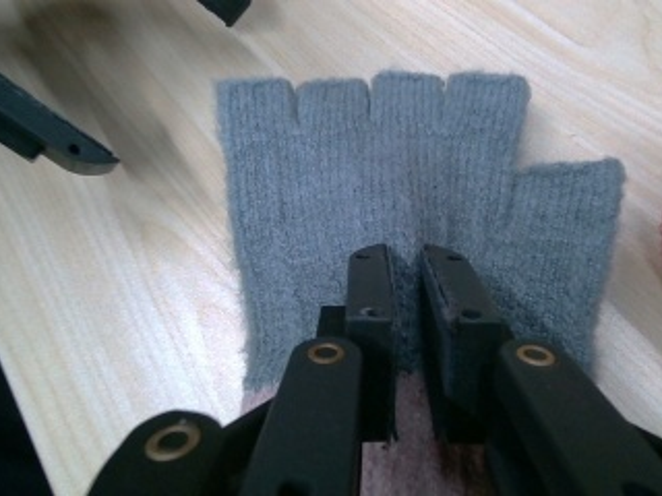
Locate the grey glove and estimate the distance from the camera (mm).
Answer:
[387,174], 122 mm

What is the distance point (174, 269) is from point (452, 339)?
115 mm

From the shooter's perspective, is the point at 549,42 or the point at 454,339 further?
the point at 549,42

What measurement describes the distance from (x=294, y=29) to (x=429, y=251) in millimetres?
131

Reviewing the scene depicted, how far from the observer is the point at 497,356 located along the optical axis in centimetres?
6.7

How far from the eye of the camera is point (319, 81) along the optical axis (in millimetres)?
139

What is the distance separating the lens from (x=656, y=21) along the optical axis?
0.15 metres

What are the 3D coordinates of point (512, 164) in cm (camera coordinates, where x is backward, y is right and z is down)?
(-12.3, 5.1, -2.3)

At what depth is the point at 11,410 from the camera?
0.24 m

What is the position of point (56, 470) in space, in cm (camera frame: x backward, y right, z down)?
(-14.6, -8.6, 7.0)

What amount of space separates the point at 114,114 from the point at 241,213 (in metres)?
0.11

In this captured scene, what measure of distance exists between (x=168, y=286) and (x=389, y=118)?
3.68 inches

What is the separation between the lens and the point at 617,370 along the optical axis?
0.383 ft

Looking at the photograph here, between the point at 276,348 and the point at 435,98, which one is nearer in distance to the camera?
the point at 276,348

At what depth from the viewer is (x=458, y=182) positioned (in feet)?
0.40

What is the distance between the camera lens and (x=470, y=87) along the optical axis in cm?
13.9

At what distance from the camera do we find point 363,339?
75 mm
